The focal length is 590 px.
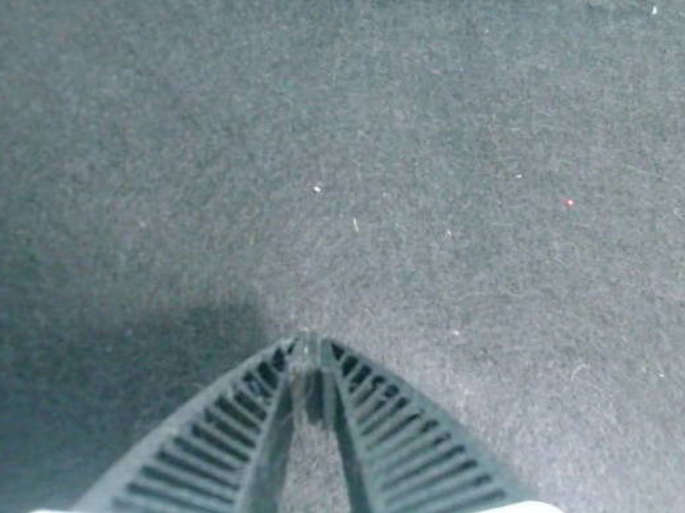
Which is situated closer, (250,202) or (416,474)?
(416,474)

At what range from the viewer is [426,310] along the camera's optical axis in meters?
0.152

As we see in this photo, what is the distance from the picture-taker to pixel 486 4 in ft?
0.562

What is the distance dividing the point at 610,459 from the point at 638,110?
101 mm

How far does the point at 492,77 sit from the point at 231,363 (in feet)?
0.347

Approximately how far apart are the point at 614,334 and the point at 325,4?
0.391 feet

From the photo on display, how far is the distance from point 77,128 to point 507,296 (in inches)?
4.52

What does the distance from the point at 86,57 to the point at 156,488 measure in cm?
10.8

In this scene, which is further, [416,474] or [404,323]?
[404,323]

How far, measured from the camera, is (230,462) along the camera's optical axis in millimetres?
92

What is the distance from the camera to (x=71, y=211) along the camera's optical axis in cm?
14.0

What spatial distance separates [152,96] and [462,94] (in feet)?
0.268

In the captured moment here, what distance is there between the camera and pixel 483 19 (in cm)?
17.0

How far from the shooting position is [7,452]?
0.130 metres

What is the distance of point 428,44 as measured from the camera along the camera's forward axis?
0.543 feet

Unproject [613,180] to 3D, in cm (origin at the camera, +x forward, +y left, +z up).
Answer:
(16.9, -7.8, 2.2)

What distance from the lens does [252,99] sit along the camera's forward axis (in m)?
0.153

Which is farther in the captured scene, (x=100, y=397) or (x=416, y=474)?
(x=100, y=397)

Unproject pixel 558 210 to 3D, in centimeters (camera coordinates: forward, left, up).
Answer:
(16.4, -6.0, 1.3)

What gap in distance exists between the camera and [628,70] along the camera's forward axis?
177 mm

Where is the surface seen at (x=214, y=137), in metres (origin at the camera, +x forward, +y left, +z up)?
(0.149, 0.032, 0.029)
